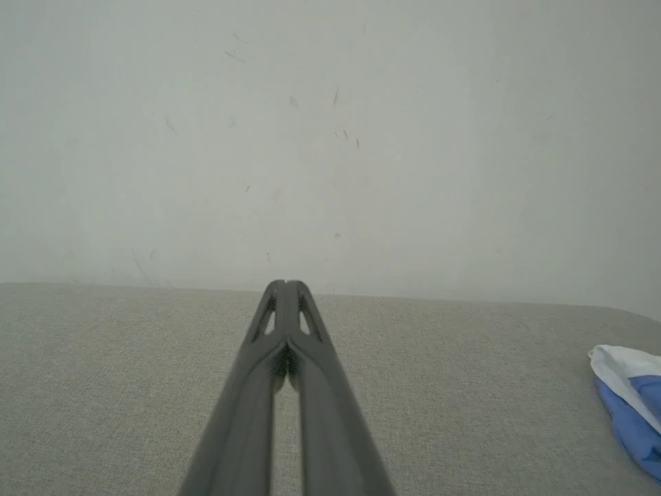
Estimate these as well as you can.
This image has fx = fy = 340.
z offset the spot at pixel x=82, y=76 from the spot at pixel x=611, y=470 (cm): 23
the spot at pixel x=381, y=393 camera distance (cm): 30
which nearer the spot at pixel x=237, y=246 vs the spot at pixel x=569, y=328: spot at pixel x=569, y=328
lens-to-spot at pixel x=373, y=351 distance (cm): 35
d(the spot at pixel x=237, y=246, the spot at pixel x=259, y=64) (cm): 30
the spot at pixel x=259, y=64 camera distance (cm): 47
